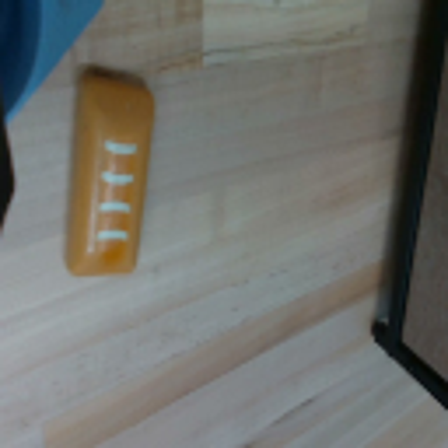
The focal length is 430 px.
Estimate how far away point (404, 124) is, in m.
0.489
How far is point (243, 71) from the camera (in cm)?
36.8
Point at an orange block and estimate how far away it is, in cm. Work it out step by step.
Position in the image: (110, 169)
Endpoints: (70, 170), (144, 175)
Apparent span = sqrt((144 - 70)**2 + (175 - 170)**2) = 74 px
Actual span ~ 5.2 cm
Depth = focal length * actual span / apparent span = 430 * 5.2 / 74 = 30.2 cm
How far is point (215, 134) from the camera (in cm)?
37.0
